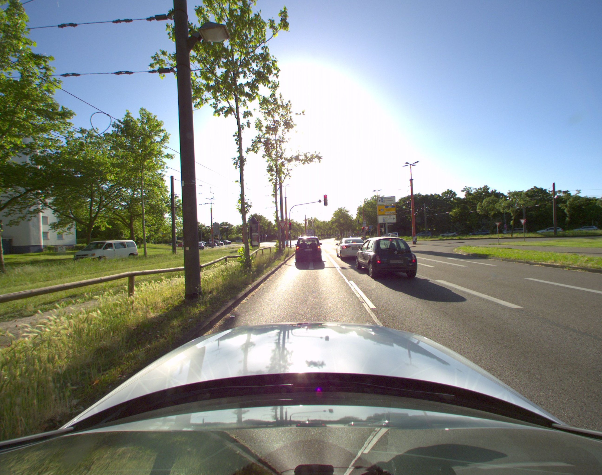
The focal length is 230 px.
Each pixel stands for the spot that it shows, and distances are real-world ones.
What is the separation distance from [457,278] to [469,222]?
6987cm

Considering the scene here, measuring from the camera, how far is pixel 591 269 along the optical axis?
834 centimetres

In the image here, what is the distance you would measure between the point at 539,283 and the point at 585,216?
3147 inches

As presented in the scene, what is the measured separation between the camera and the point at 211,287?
6173mm

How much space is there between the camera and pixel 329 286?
23.3 ft

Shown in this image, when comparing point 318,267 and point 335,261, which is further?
point 335,261

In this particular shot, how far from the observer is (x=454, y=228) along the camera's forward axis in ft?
220

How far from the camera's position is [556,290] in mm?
5948

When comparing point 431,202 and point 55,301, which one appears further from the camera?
point 431,202

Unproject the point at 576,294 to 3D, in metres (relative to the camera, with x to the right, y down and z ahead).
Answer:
(6.53, 1.40, 5.42)

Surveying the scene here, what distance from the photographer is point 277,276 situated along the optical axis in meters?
8.83

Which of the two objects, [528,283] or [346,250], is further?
[346,250]

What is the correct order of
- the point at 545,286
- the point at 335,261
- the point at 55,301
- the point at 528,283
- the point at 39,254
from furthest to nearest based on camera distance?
the point at 39,254
the point at 335,261
the point at 528,283
the point at 545,286
the point at 55,301

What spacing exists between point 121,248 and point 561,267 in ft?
96.7

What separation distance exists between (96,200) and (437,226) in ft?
265

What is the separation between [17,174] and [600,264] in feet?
115

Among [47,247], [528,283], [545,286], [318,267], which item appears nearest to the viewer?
[545,286]

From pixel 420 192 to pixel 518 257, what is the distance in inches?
2826

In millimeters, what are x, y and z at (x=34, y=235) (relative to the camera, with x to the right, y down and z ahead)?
(-42746, -186, 35597)

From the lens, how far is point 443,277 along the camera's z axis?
7954 mm

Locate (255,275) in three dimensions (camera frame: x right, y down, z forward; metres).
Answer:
(-1.85, 1.45, 8.39)

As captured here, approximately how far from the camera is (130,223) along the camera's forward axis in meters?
33.0

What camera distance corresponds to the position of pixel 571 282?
266 inches
